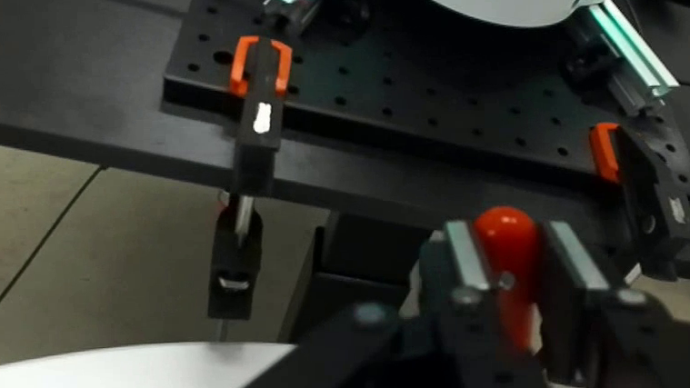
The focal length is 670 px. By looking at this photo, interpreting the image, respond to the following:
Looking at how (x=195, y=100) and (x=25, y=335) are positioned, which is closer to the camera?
(x=195, y=100)

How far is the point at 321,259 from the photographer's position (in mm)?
495

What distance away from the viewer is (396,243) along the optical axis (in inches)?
18.30

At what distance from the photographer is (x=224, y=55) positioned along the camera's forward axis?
35.0 cm

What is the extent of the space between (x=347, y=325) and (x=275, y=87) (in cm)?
19.2

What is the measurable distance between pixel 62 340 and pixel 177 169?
0.900 m

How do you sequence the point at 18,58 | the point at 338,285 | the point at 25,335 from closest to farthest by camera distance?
1. the point at 18,58
2. the point at 338,285
3. the point at 25,335

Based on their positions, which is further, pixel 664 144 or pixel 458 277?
pixel 664 144

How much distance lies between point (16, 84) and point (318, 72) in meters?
0.144

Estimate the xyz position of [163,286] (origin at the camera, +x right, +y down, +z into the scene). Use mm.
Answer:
(-320, 164, 1198)

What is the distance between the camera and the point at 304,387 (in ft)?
0.329

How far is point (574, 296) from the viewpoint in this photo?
0.441 feet

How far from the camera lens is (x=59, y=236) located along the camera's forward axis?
1.215m

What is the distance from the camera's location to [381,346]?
0.362 ft

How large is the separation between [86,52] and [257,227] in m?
0.123

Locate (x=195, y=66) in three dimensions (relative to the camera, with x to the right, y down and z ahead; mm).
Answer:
(-75, -64, 338)

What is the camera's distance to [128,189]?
4.310ft

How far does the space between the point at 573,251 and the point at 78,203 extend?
1.248 meters

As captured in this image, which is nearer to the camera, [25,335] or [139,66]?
[139,66]

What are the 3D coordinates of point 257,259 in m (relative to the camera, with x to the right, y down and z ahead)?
(-0.043, 0.032, 0.331)

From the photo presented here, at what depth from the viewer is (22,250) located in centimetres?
118.2

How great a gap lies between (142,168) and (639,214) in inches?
9.63

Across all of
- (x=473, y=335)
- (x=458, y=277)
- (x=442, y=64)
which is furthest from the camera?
(x=442, y=64)
